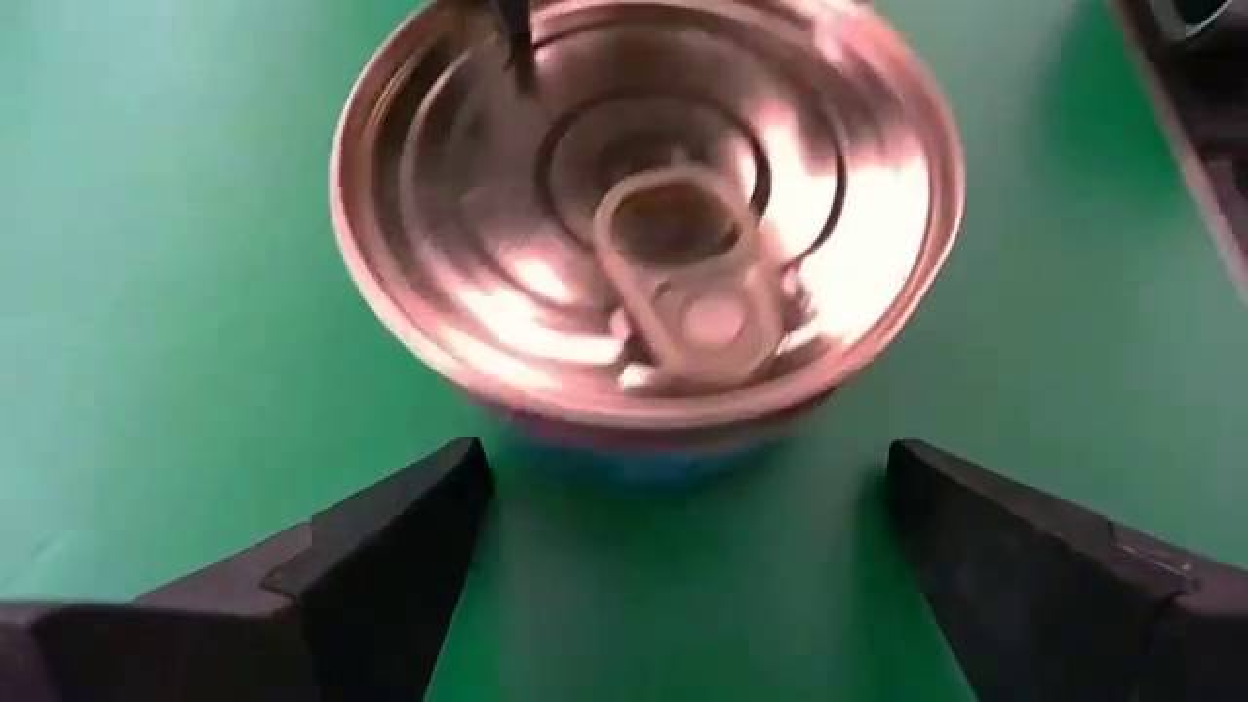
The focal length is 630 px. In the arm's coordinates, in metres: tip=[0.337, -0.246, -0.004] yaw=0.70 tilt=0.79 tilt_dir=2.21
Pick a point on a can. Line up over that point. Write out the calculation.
Can: pixel (644, 215)
Going straight down, the gripper lands at: (688, 467)
Gap right in the picture ≈ -0.010 m
Gap up in the picture ≈ 0.025 m
Picture right, in the arm's axes = (cos(yaw), sin(yaw)) = (cos(0.70), sin(0.70)) = (0.765, 0.644)
Picture up, in the arm's axes = (-sin(yaw), cos(yaw)) = (-0.644, 0.765)
Move = gap right × picture right + gap up × picture up = -0.010 × (0.765, 0.644) + 0.025 × (-0.644, 0.765) = (-0.024, 0.013) m
Goal = tip + move = (0.337, -0.246) + (-0.024, 0.013) = (0.313, -0.233) m
Length of the move = √((-0.024)² + 0.013²) = 0.027 m
Already lined up (within 0.02 m)? 0.027 ≥ 0.02, so no
